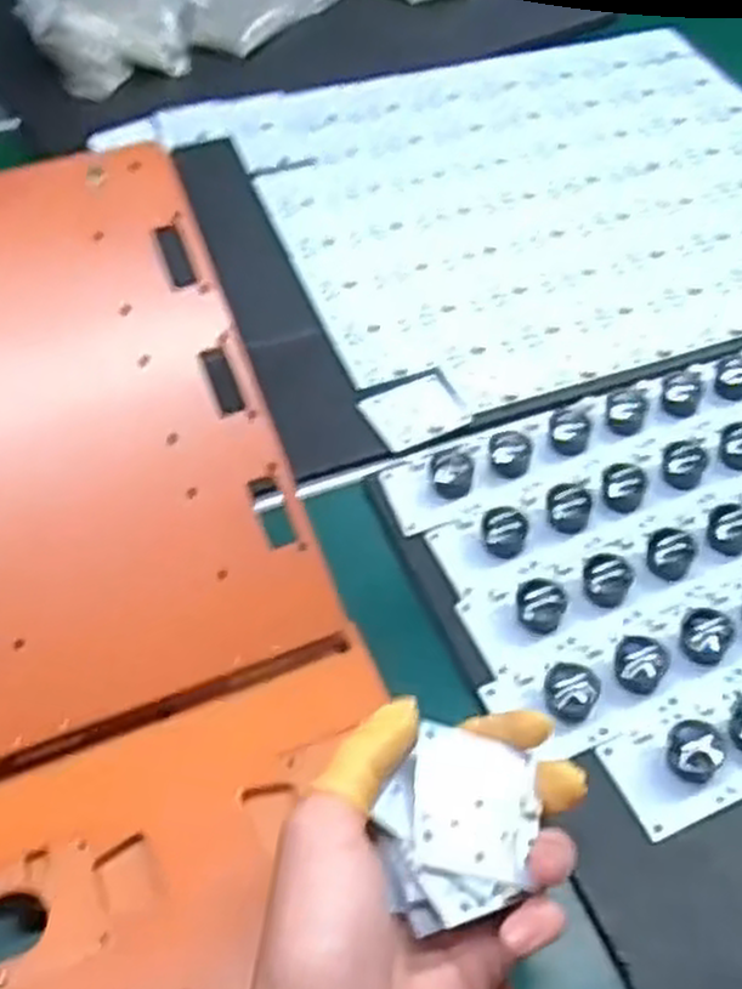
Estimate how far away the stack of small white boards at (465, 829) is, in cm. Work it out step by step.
Opposite edges: (422, 720), (422, 940)
Actual size ≈ 7.0 cm
Size in pixels = 940 − 720 = 220 px
Focal length ≈ 960 px
Distance = focal length × actual size / size in pixels = 960 × 7.0 / 220 = 30.5 cm
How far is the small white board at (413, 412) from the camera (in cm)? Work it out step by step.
Opposite edges: (372, 429), (456, 396)
Actual size ≈ 4.9 cm
Size in pixels = √((456 − 372)² + (429 − 396)²) = 90 px
Distance = focal length × actual size / size in pixels = 960 × 4.9 / 90 = 52.3 cm
